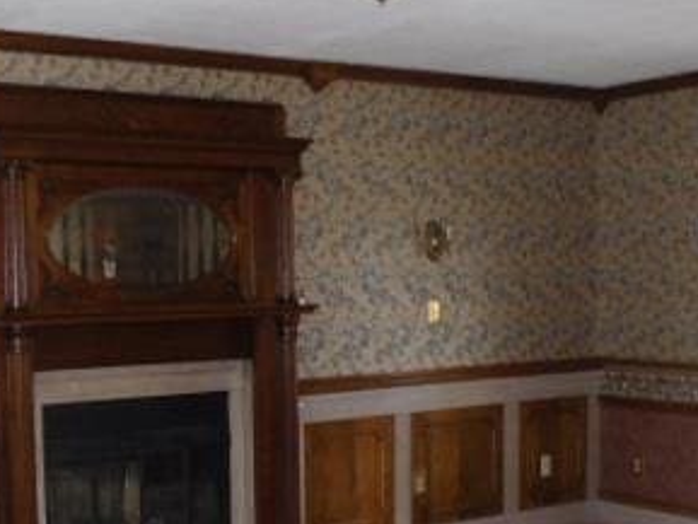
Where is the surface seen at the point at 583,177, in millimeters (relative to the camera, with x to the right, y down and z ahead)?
(1315, -467, 6944)

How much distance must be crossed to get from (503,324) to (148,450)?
2.26 m

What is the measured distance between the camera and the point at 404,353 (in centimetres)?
613

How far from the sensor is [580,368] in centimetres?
688

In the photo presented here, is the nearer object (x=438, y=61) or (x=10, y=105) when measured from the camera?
(x=10, y=105)

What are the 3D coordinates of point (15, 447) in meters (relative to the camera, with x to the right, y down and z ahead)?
(-1.33, 0.74, 4.60)

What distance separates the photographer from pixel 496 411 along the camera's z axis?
649 cm

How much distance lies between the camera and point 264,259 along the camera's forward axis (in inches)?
211

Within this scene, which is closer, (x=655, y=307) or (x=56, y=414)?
(x=56, y=414)

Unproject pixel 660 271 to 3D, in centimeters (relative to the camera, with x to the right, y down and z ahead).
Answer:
(168, 6, 665)

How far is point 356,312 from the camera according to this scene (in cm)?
593

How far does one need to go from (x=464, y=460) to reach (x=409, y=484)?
40cm

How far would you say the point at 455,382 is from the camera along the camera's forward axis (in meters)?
6.31

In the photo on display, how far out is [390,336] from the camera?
19.9 feet

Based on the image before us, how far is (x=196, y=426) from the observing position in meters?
5.33

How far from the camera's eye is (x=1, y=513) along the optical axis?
185 inches

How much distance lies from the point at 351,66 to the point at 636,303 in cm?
218

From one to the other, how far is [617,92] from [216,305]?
287 centimetres

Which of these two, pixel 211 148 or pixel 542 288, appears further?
pixel 542 288

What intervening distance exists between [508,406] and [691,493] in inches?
41.6

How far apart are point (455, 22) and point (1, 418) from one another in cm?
245
